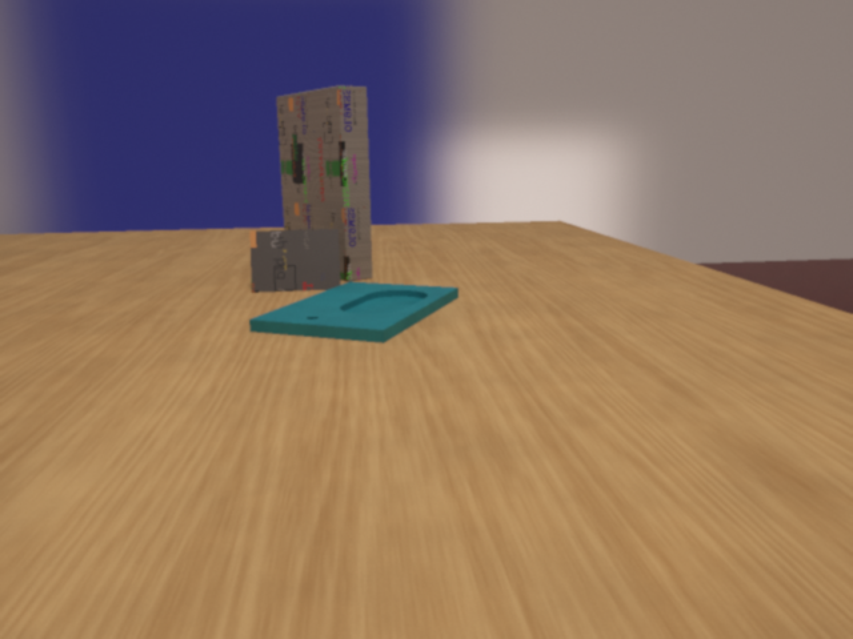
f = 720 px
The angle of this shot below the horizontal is 13°.
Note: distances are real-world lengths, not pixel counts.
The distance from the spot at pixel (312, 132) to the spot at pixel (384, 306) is 239 millimetres.
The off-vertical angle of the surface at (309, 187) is 0°.
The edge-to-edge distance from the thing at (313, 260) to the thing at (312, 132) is 18 millimetres.
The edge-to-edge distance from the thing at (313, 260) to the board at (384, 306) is 15 millimetres.
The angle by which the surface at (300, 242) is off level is 68°.
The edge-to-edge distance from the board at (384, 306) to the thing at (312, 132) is 50 millimetres.
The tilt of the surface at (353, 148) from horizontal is 90°.
